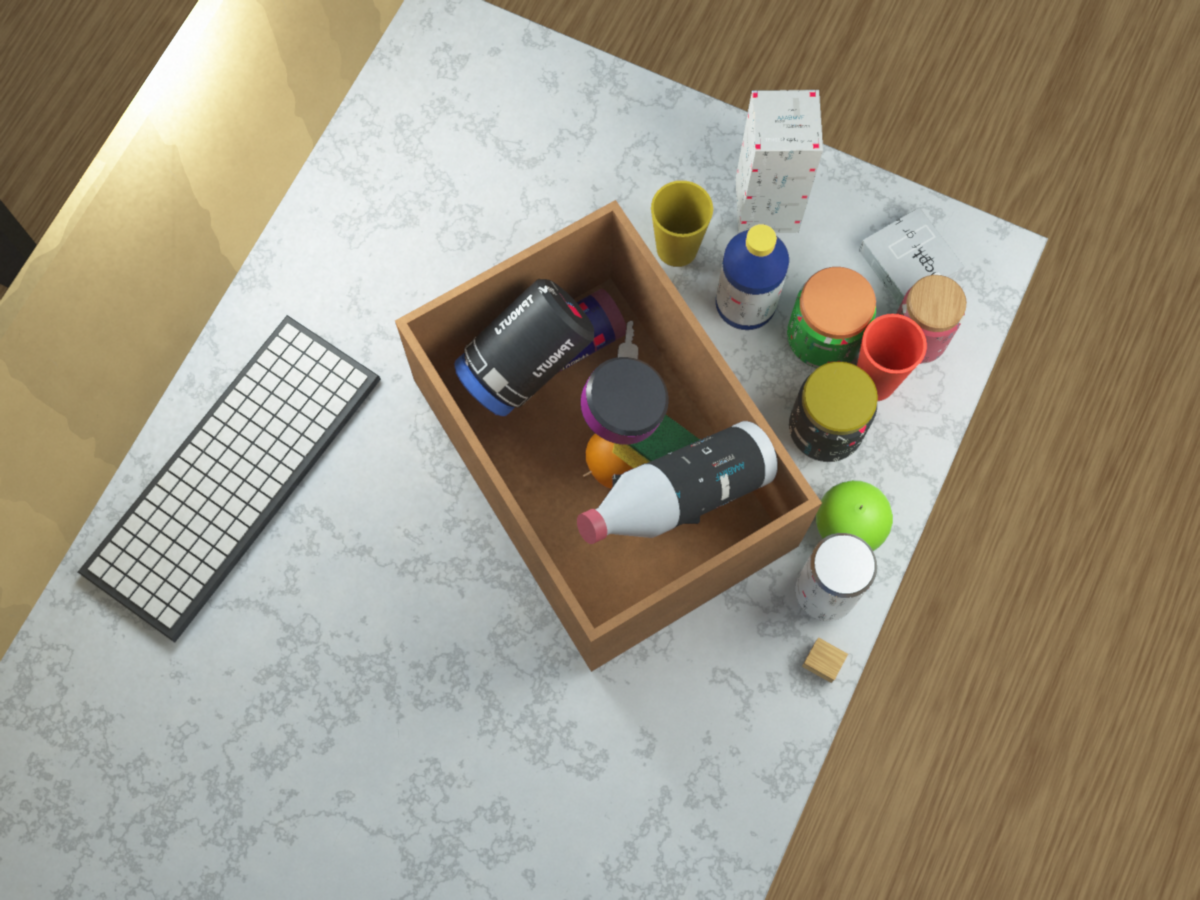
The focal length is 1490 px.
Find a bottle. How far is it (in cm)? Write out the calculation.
Location: (751, 278)
Endpoints: (721, 271), (783, 283)
Span in the image = √((783 − 721)² + (283 − 271)²) = 63 px
Actual span ≈ 6.6 cm
Depth = focal length × actual span / span in the image = 1490 × 6.6 / 63 = 156.1 cm
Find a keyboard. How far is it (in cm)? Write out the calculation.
Location: (229, 478)
Endpoints: (126, 606), (331, 344)
Span in the image = √((331 − 126)² + (606 − 344)²) = 333 px
Actual span ≈ 35.5 cm
Depth = focal length × actual span / span in the image = 1490 × 35.5 / 333 = 158.8 cm
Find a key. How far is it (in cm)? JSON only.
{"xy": [628, 346], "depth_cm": 162.2}
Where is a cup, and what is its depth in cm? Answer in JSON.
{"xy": [891, 352], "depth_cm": 162.2}
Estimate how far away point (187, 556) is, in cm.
157.0
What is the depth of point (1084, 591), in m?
2.492
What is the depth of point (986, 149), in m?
2.749
